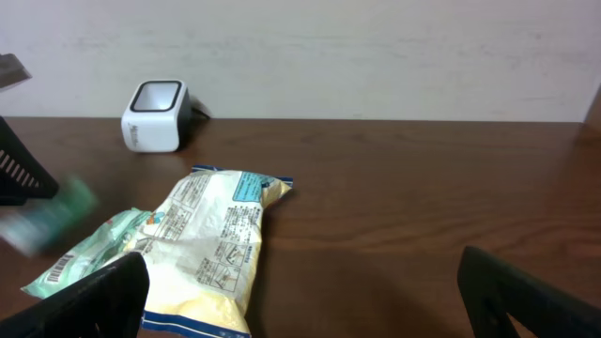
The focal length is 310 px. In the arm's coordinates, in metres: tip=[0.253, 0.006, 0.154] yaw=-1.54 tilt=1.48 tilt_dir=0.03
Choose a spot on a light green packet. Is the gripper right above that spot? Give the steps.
Light green packet: at (86, 257)
Where the gripper would land: below the image
Gap right in the image ≈ -0.181 m
Gap up in the image ≈ 0.120 m
Image right, in the arm's axes = (cos(yaw), sin(yaw)) = (cos(-1.54), sin(-1.54)) = (0.031, -1.000)
Image up, in the arm's axes = (-sin(yaw), cos(yaw)) = (1.000, 0.031)
Move = gap right * image right + gap up * image up = -0.181 * (0.031, -1.000) + 0.120 * (1.000, 0.031) = (0.114, 0.185) m
Target = tip + move = (0.253, 0.006) + (0.114, 0.185) = (0.367, 0.191) m
Distance to move = sqrt(0.114^2 + 0.185^2) = 0.217 m
Lined up (within 0.02 m)? 0.217 >= 0.02, so no
